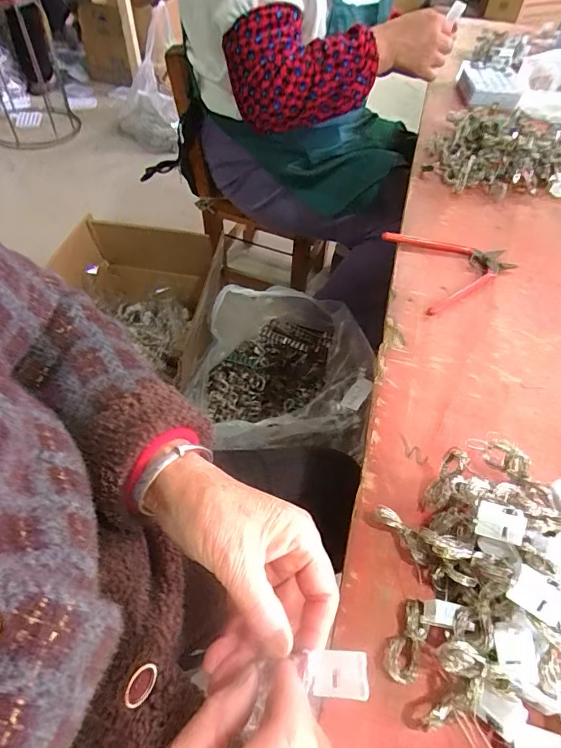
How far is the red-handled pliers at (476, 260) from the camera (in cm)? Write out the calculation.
Edges: (426, 314), (515, 264)
Physical size parallel to the image plane ≈ 11.7 cm
Size in pixels = sqrt((515 - 426)^2 + (314 - 264)^2) = 102 px
Focal length ≈ 430 px
Depth = focal length * physical size / size in pixels = 430 * 11.7 / 102 = 49.3 cm
